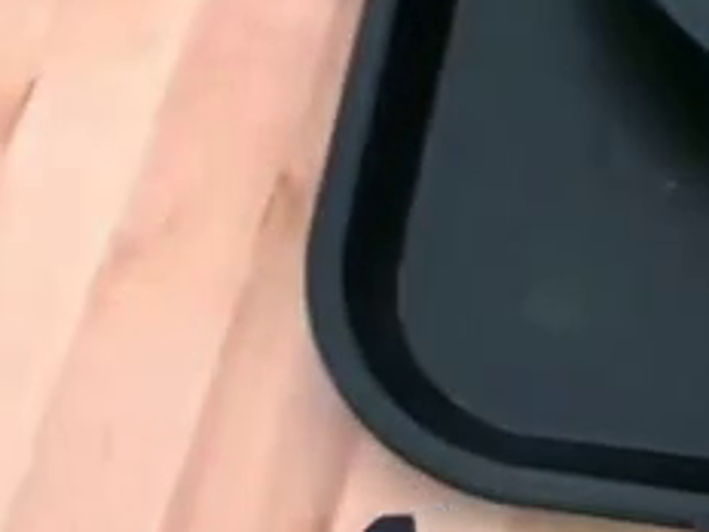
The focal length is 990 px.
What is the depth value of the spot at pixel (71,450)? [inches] around 11.2 inches
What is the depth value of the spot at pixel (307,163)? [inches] around 12.1 inches
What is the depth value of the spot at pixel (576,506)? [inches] around 8.9 inches
